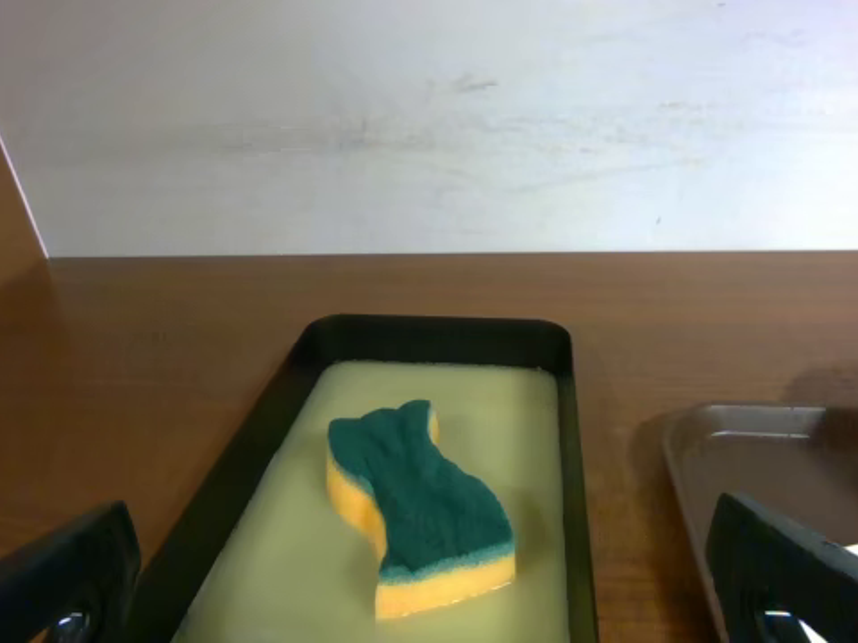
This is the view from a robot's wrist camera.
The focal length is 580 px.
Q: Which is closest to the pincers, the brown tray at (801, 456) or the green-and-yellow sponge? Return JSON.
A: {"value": "green-and-yellow sponge"}
